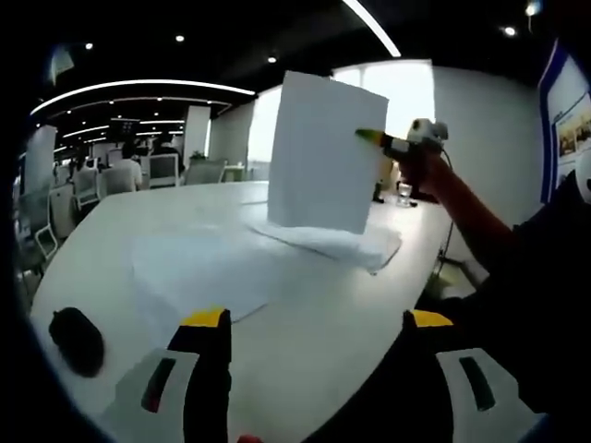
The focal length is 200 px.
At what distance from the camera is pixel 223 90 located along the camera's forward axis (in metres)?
4.140

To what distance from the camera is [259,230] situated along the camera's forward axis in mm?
410

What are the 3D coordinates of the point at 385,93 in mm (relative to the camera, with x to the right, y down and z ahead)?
(1061, -1839, 2192)

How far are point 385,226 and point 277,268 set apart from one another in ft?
1.242

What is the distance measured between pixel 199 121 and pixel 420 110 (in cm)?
561.7

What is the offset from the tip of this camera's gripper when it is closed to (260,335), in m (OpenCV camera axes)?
(-0.043, 0.051, 0.026)

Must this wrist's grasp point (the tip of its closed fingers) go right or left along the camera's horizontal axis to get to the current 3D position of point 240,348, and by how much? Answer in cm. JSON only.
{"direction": "left", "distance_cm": 5.7}

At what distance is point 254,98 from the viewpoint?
4.254 metres

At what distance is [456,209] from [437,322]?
0.341m

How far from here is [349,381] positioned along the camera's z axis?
109mm

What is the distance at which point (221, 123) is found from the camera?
221.02 inches

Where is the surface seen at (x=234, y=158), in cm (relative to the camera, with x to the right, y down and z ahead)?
(-220.3, -183.0, 504.8)

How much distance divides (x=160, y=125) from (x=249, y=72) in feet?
14.295

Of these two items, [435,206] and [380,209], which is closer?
[380,209]

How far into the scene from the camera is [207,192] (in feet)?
2.554

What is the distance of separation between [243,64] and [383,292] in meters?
4.367

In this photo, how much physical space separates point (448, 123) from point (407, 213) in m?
1.920

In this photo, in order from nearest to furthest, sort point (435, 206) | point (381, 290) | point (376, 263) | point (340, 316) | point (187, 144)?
point (340, 316) < point (381, 290) < point (376, 263) < point (435, 206) < point (187, 144)

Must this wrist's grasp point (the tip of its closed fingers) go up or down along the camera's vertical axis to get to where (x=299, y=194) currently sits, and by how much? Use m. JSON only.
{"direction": "up", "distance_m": 0.100}

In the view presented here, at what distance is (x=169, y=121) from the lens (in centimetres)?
473.8

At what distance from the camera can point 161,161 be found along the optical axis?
1.730 meters

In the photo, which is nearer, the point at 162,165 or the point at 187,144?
the point at 162,165

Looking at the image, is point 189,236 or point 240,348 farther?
point 189,236

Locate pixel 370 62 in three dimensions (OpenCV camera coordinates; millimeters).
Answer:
(928, -2498, 2165)

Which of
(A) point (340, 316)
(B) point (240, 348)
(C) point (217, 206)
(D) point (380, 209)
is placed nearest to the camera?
(B) point (240, 348)

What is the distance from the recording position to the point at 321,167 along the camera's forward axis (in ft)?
1.088

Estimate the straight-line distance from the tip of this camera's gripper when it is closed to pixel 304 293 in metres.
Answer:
0.102
